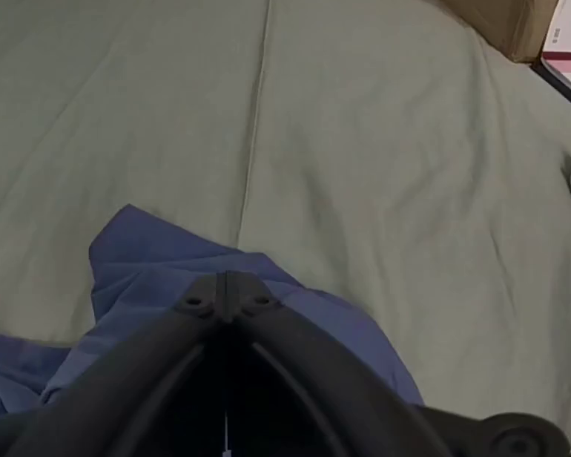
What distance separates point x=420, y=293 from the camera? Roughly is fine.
roughly 12in

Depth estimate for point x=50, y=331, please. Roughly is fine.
roughly 11in

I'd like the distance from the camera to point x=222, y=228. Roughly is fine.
roughly 13in

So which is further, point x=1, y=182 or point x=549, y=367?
point x=1, y=182

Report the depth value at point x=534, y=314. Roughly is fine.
roughly 12in

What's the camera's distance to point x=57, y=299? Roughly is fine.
roughly 11in

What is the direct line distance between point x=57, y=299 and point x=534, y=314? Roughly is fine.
roughly 14in

